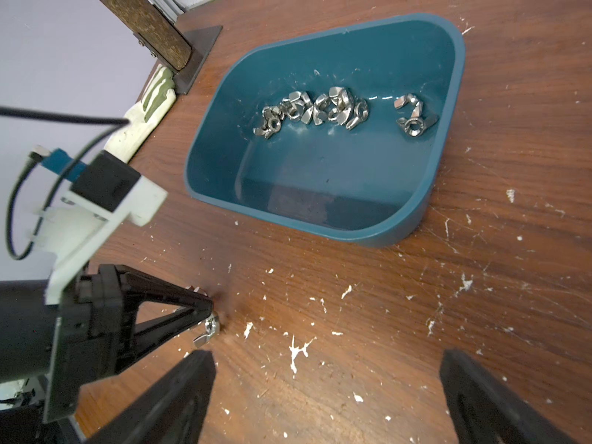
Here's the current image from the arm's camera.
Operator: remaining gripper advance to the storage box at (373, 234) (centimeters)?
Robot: About 6.6 centimeters.
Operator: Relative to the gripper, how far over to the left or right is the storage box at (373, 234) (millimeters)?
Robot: Right 32 millimeters.
